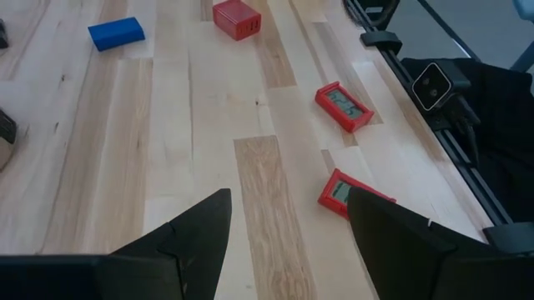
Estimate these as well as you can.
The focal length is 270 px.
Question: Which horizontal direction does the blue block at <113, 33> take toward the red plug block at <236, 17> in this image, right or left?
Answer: right

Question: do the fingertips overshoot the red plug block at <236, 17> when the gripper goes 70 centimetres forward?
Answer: yes

